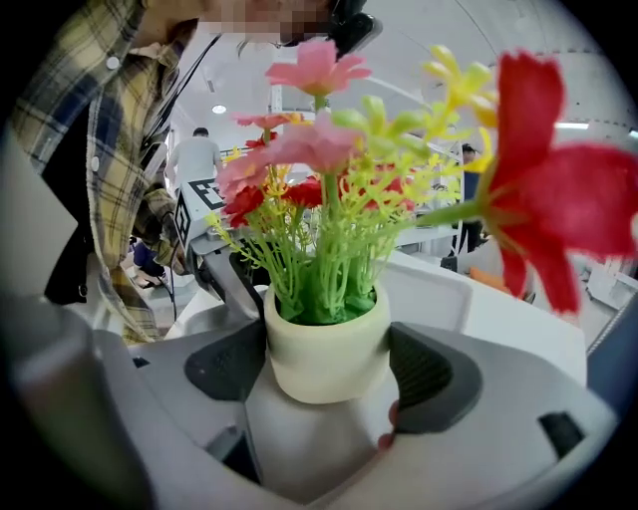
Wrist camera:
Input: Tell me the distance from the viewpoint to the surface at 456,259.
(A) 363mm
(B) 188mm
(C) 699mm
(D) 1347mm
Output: (C)
